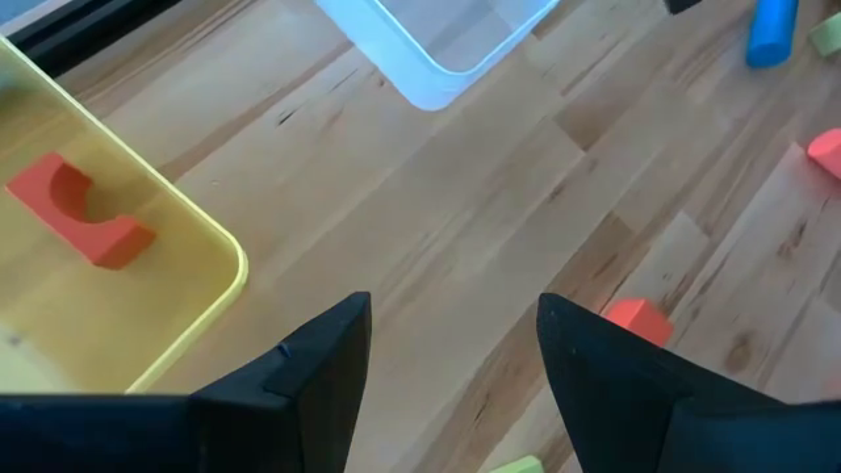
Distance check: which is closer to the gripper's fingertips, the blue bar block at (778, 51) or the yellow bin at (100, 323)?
the yellow bin
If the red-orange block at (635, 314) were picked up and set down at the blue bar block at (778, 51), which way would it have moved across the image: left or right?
right
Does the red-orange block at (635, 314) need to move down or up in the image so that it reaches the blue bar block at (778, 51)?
up
